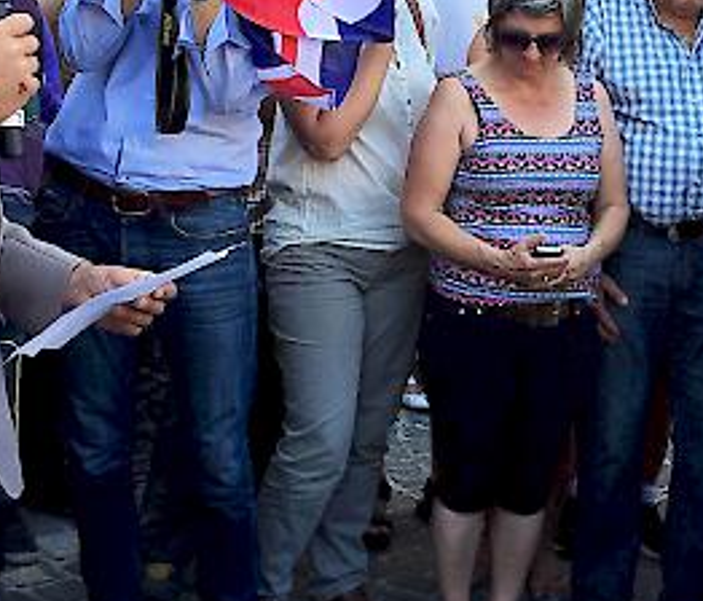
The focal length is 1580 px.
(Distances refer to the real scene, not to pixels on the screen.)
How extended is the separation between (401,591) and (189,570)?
2.10 feet

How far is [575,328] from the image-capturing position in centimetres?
417

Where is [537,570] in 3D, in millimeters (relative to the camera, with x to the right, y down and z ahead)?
(575, 835, 4849)

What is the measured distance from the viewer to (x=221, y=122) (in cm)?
377

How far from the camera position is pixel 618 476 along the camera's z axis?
4.50 m

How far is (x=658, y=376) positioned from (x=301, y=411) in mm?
1095

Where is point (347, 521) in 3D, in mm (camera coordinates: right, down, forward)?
(-10, 625, 4477)

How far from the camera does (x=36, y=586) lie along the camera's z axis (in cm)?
469

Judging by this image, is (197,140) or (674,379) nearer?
(197,140)

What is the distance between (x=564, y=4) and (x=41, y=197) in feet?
4.50

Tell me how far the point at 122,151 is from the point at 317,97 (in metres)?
0.51

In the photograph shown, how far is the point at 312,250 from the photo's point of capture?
4121 millimetres

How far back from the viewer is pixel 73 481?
3.97 m

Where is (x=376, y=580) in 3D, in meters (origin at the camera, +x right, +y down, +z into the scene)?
(0.08, 0.86, 4.87)

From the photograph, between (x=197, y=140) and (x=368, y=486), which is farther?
(x=368, y=486)

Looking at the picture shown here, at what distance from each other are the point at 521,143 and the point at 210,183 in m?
0.81

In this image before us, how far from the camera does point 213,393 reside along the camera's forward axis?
3.87 meters

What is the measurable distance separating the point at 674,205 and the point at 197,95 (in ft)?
4.41

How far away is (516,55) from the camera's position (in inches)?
158

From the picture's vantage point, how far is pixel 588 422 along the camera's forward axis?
4.48 m
